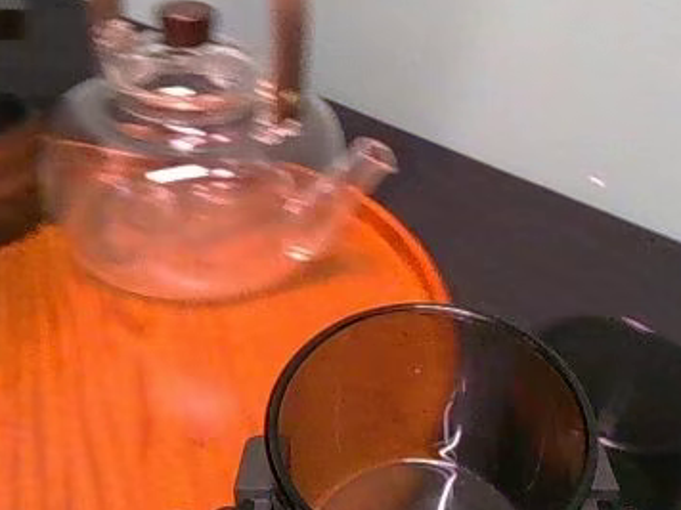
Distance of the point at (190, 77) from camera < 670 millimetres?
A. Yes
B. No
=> A
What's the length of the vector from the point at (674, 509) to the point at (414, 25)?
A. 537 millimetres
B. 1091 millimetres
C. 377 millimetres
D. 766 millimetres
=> C
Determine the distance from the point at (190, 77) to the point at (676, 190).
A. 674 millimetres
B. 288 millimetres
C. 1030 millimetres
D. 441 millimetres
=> B
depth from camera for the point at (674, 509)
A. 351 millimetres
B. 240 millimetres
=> B
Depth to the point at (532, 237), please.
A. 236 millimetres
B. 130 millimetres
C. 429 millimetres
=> C
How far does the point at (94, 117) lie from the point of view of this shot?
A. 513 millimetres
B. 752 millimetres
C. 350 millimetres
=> C
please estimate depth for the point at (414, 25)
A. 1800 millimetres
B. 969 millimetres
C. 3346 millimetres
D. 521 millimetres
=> D
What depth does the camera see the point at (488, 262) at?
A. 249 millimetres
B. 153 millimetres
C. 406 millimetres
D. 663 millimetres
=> C
